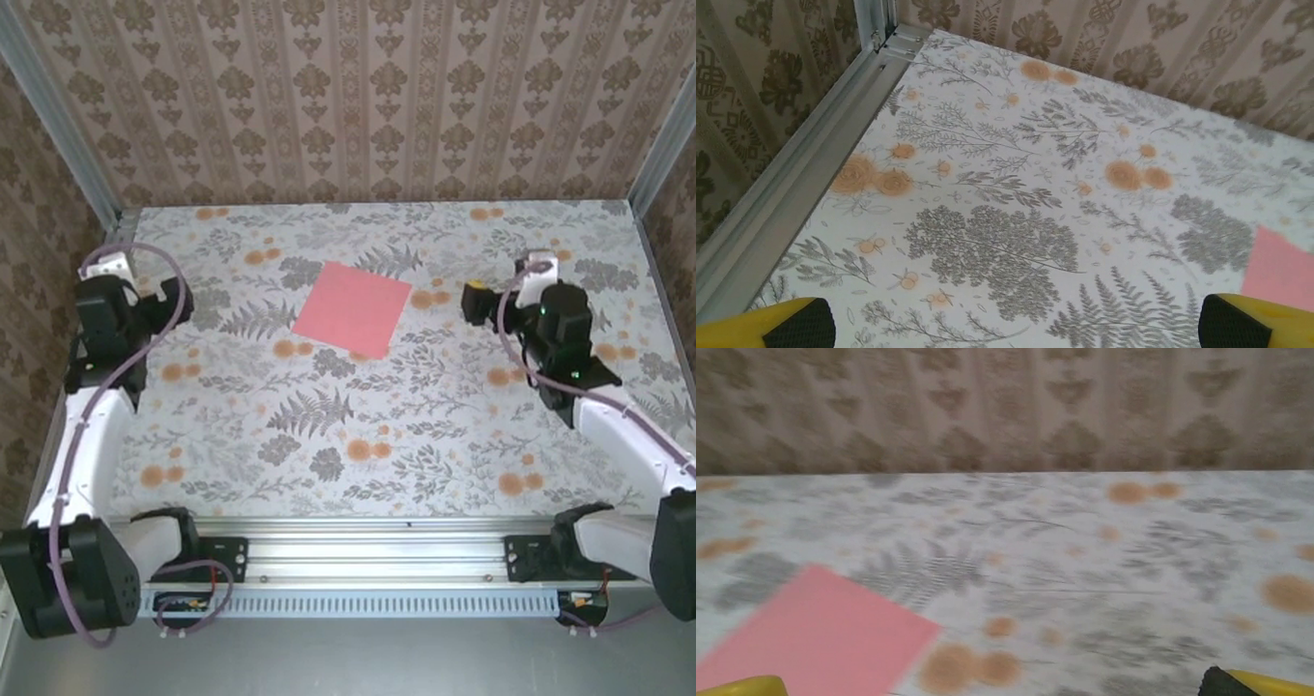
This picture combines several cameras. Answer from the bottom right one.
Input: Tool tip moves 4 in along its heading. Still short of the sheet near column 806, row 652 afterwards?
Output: yes
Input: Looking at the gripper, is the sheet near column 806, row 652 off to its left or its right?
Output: left
